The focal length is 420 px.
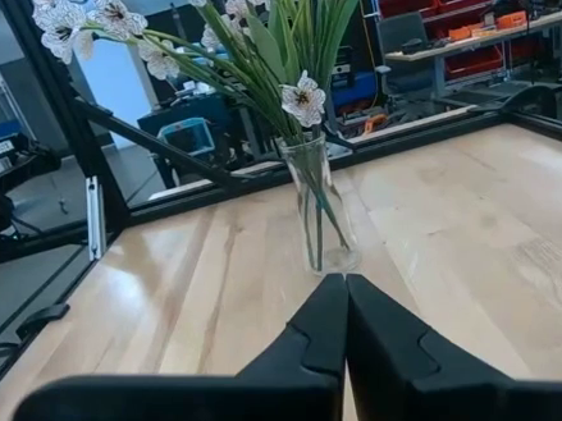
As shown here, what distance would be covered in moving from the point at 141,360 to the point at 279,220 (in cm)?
27.9

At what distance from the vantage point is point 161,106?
285.0 centimetres

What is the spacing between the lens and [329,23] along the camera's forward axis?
1.043 feet

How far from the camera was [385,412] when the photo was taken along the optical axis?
0.07 meters

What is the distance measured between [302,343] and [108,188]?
2.489 ft

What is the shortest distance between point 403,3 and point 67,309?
415.8 cm

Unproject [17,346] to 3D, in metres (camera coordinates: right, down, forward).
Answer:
(-0.301, 0.156, 0.489)

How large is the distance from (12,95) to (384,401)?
16.075ft

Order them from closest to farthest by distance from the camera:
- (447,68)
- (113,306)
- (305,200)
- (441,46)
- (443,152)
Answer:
(305,200) → (113,306) → (443,152) → (441,46) → (447,68)

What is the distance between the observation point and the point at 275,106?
34.1 centimetres

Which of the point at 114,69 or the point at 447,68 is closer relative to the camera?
the point at 447,68

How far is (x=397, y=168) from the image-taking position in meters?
0.67

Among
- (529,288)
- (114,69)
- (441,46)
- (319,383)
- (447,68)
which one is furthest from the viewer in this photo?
(114,69)

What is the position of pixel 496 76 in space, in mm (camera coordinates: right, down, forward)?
(2020, -1261, 3763)

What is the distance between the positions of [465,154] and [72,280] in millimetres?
630

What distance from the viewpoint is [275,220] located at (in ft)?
2.01

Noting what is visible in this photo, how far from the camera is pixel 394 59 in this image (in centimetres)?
332.5

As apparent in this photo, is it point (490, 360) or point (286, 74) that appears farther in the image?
point (286, 74)

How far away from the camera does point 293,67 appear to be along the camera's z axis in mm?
322

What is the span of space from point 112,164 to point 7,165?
0.23 metres

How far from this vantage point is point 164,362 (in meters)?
0.38

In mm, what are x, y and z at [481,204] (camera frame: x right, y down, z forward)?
(239, -8, 477)

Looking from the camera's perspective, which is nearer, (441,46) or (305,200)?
(305,200)
